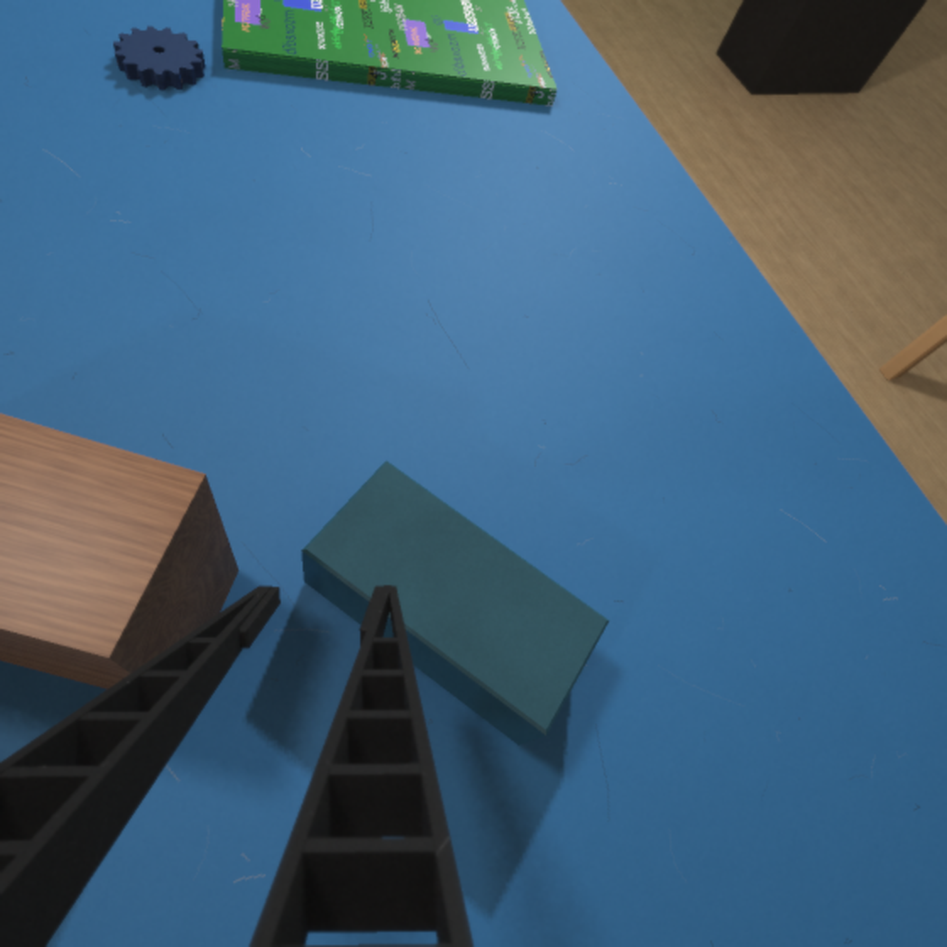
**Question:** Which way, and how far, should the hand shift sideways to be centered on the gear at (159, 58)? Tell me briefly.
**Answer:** Probably 4.7 inches to the left.

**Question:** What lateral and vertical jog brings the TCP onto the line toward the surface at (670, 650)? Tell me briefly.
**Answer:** It needs 4.2 inches to the right and 2.0 inches down.

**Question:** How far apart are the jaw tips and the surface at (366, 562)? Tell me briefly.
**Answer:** About 1.4 inches from the surface at (366, 562).

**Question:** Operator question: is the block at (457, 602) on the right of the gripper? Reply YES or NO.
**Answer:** YES

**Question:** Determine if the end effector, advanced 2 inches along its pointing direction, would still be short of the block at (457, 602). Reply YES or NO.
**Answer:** NO

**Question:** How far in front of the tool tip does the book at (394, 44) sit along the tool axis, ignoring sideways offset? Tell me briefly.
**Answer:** Roughly 10.3 inches ahead of the tips.

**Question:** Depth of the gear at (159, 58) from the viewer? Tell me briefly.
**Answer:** Close to 12.1 inches.

